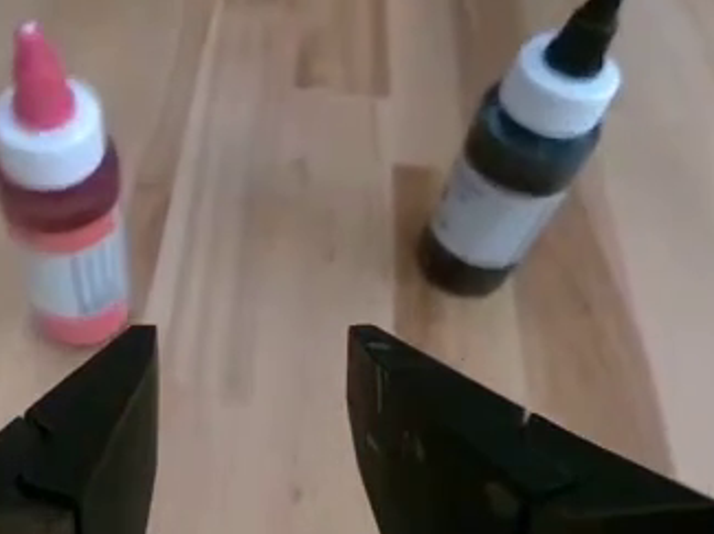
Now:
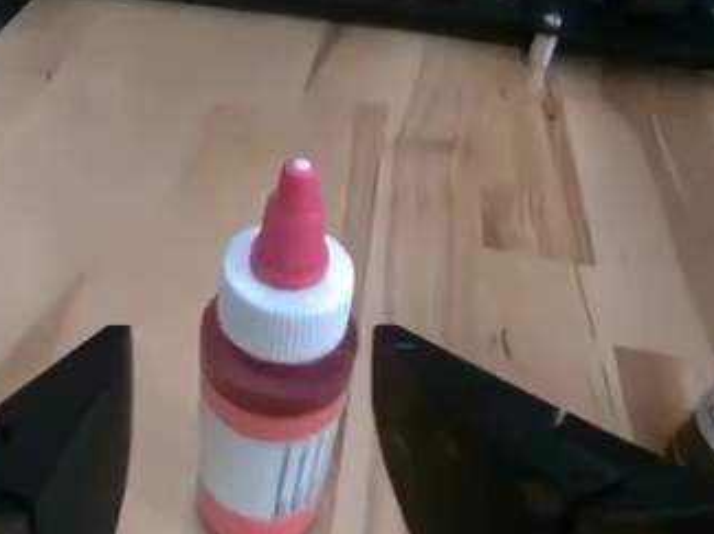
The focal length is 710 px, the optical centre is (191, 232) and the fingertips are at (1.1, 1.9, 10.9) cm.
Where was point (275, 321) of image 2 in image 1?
[42, 157]
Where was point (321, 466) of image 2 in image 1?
[113, 269]
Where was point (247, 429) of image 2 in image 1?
[39, 247]
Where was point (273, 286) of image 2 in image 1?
[33, 131]
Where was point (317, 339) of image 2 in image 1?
[78, 165]
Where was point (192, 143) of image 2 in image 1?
[34, 4]
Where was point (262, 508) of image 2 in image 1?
[69, 309]
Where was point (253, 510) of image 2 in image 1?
[64, 312]
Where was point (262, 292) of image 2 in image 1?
[26, 136]
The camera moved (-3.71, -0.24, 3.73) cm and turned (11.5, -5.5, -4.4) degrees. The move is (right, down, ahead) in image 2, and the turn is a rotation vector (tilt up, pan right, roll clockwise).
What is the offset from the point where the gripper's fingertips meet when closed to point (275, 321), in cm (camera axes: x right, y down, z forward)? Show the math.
In image 1: (42, 157)
Lens distortion: small
With the camera's turn undone = (42, 157) rotated by (-11.5, 5.5, 4.4) degrees = (113, 292)
Disparity in x = 113 - 275 = -162 px
Pixels from centre = 113 - 191 = -78 px
Depth = (focal length * move right - pixels from centre * move ahead) / disparity = (710 * (-3.71) - (-78) * 3.73) / (-162) = (-2634.1 - (-290.94)) / (-162) = -2343.16 / (-162) = 14.5 cm
Right of the camera = (x - centre x) * depth / focal length = (275 - 191) * 14.5 / 710 = 1.7 cm
Down from the camera = (y - centre y) * depth / focal length = (321 - 232) * 14.5 / 710 = 1.8 cm
Offset = (right, down, depth) - fingertips = (1.7, 1.8, 14.5) - (1.1, 1.9, 10.9) = (0.6, -0.1, 3.6) cm
Between the fingers? no
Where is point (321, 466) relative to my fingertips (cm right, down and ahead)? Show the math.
In image 1: (113, 269)
Lens distortion: small
With the camera's turn undone = (113, 269) rotated by (-11.5, 5.5, 4.4) degrees = (172, 411)
Disparity in x = 172 - 321 = -149 px
Pixels from centre = 172 - 191 = -19 px
Depth = (focal length * move right - pixels from centre * move ahead) / disparity = (710 * (-3.71) - (-19) * 3.73) / (-149) = (-2634.1 - (-70.87)) / (-149) = -2563.23 / (-149) = 17.2 cm
Right of the camera = (x - centre x) * depth / focal length = (321 - 191) * 17.2 / 710 = 3.1 cm
Down from the camera = (y - centre y) * depth / focal length = (466 - 232) * 17.2 / 710 = 5.7 cm
Offset = (right, down, depth) - fingertips = (3.1, 5.7, 17.2) - (1.1, 1.9, 10.9) = (2.0, 3.8, 6.3) cm
Between the fingers? no
